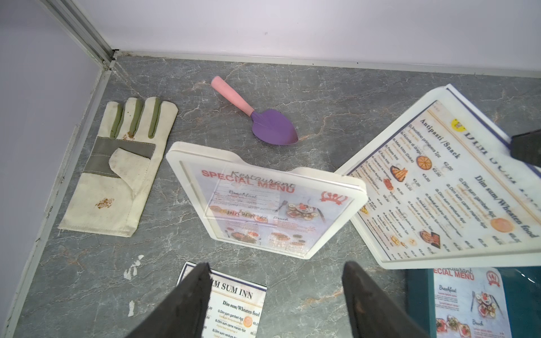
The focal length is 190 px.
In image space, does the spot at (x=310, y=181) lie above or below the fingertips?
Above
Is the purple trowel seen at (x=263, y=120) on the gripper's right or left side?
Left
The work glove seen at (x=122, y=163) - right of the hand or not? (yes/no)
No
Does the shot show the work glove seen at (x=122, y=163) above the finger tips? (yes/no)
Yes
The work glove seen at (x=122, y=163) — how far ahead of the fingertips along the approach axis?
26.2 cm
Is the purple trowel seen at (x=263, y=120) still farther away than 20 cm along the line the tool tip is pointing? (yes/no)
Yes
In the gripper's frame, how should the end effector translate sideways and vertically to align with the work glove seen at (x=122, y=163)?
Left 28.5 cm, then down 7.0 cm
